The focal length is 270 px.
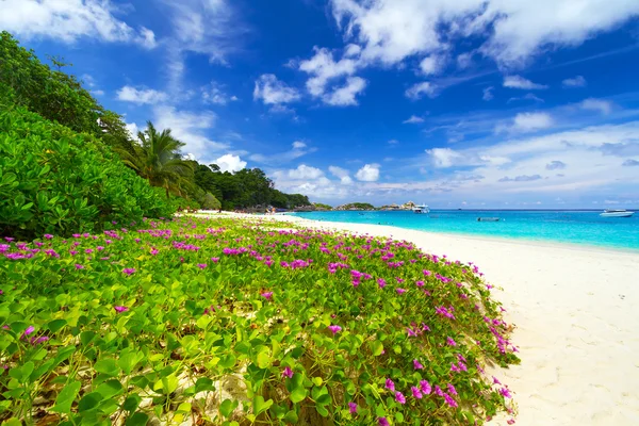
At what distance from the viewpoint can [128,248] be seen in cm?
435

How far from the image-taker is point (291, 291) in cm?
258

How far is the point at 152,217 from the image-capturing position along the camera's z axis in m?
9.66

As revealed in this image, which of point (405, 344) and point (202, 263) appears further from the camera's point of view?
point (202, 263)

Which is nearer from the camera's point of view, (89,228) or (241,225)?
(89,228)

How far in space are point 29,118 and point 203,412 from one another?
11.8 metres

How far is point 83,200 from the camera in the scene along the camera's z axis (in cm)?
538

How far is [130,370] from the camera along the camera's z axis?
125cm

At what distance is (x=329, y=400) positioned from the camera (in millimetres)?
1518

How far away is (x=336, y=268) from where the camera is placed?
4.10 metres

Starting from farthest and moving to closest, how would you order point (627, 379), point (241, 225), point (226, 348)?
1. point (241, 225)
2. point (627, 379)
3. point (226, 348)

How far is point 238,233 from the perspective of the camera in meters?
7.29

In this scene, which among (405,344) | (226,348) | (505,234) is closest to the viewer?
(226,348)

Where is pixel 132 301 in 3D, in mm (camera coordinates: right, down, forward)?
(-1479, 704, 2137)

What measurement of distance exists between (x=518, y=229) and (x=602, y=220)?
1407 inches

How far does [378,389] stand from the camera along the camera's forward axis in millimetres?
1932

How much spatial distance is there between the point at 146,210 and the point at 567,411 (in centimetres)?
1045

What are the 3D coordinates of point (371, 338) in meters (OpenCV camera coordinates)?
(0.50, 1.22, 2.63)

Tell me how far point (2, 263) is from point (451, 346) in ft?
16.0

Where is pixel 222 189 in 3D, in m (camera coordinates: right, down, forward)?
(-24.34, -5.98, 67.44)

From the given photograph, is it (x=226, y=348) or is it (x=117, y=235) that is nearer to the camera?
(x=226, y=348)

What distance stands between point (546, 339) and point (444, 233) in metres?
20.0

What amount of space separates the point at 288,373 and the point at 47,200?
18.3 ft
